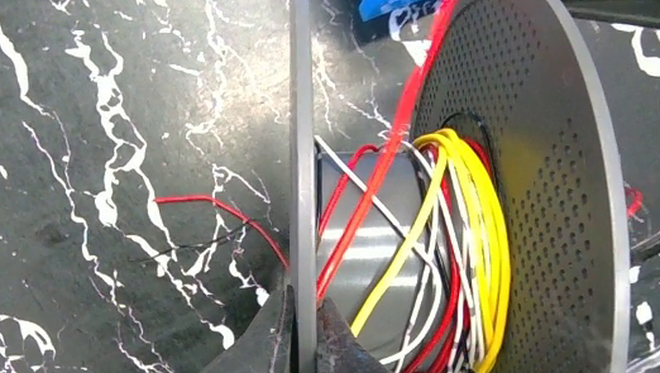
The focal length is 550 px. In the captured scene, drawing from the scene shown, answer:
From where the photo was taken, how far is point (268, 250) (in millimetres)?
342

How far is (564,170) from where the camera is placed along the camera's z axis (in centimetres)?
12.9

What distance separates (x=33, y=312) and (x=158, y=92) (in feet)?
0.505

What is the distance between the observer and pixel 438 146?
175mm

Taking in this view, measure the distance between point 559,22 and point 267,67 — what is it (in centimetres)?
23.4

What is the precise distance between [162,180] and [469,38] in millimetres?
214

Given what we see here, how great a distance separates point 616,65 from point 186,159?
0.293 metres

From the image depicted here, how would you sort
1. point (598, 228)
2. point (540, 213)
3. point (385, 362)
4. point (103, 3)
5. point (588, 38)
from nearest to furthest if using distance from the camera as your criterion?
point (598, 228), point (540, 213), point (385, 362), point (103, 3), point (588, 38)

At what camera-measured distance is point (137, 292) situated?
1.081ft

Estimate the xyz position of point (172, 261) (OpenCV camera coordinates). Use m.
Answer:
(-0.098, 0.046, 0.333)

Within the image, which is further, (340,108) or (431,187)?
(340,108)

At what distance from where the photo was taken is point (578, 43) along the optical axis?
128 millimetres

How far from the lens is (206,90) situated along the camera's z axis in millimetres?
339

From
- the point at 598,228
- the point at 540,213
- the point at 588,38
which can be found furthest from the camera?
the point at 588,38

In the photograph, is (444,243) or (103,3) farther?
(103,3)

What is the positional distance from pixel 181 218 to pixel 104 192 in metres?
0.048

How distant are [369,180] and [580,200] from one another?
2.55 inches

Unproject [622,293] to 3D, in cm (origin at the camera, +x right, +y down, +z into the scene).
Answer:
(5.9, 2.2, 10.9)

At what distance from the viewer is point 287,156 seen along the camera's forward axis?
34.6 centimetres

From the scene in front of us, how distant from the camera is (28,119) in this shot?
0.322m

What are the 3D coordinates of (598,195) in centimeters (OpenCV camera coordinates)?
(5.6, 0.2, 11.6)

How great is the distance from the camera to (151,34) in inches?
13.15
